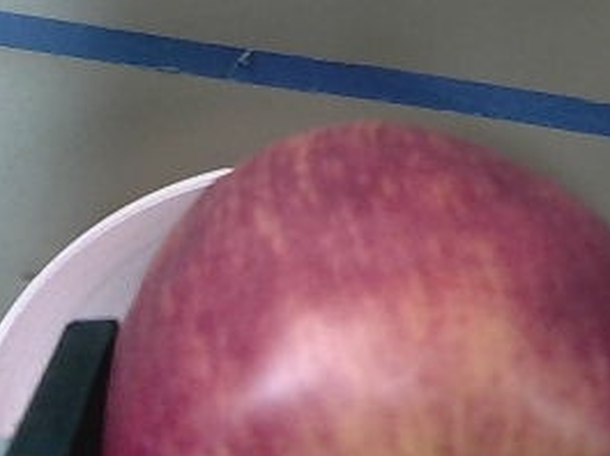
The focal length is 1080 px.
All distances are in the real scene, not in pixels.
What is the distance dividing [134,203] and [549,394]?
182 mm

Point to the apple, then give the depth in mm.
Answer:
[408, 397], 115 mm

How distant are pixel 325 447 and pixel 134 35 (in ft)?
0.665

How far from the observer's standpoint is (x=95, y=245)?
288 mm

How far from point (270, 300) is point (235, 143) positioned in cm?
18.8

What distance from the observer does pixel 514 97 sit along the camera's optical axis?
30.5 cm

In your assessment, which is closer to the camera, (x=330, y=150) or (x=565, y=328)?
(x=565, y=328)

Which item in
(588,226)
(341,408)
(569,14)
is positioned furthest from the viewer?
(569,14)

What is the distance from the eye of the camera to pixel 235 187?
148mm

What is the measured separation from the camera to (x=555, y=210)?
0.457 ft

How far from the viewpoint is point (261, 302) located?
0.403ft

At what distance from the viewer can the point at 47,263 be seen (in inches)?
12.52

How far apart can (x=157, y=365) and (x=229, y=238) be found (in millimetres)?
18

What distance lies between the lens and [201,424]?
4.69 inches

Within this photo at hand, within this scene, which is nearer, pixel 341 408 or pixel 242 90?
pixel 341 408

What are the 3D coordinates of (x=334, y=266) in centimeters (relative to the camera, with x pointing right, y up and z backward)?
(0.3, -0.4, -12.4)

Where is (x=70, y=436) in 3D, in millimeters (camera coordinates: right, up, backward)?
(-26, -23, -123)

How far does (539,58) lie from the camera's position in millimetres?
302
